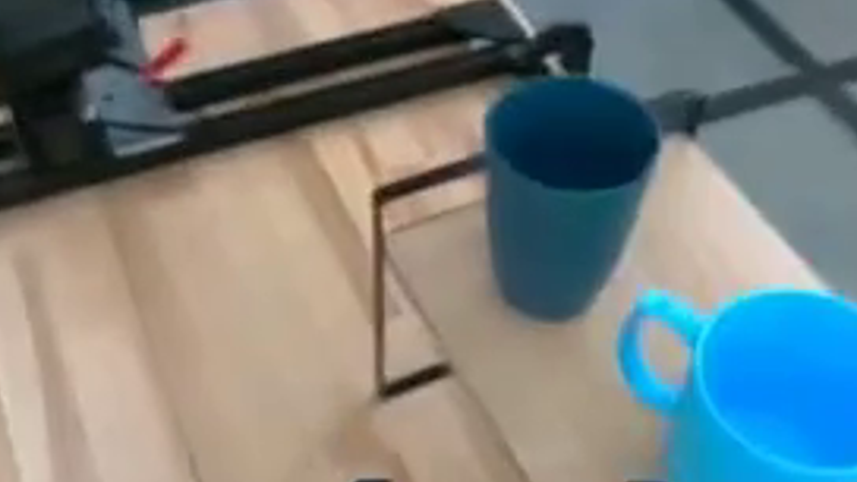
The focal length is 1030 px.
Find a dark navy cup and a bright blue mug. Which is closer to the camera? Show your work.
Dark navy cup: at (571, 133), depth: about 49.4 cm
Bright blue mug: at (795, 411), depth: about 43.4 cm
Comparison: 43.4 < 49.4
Closer: bright blue mug
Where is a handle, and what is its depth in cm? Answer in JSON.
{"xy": [663, 307], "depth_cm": 42.1}
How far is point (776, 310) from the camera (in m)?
0.415
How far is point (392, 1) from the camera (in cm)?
90.9
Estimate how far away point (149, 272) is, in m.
0.724
